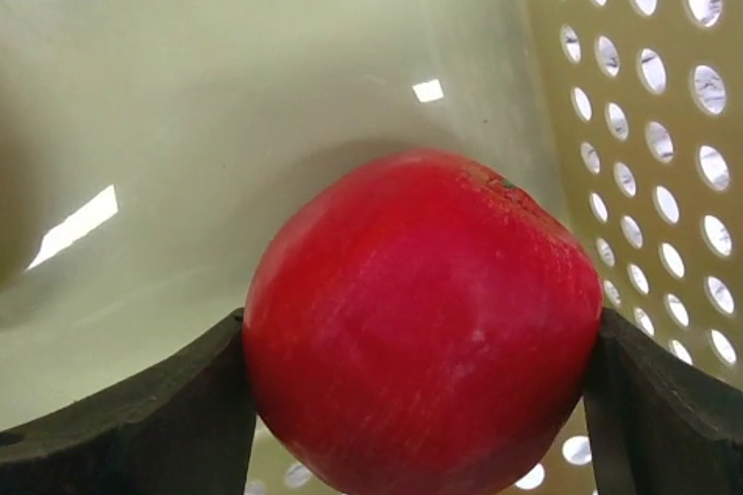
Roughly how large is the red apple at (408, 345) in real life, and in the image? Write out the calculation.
Actual size ~ 6.8 cm
Edge pixels: (323, 478), (512, 186)
Size in the image = sqrt((512 - 323)**2 + (478 - 186)**2) = 348 px
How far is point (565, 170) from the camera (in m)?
0.172
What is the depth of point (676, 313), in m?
0.147
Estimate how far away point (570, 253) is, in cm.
12.3
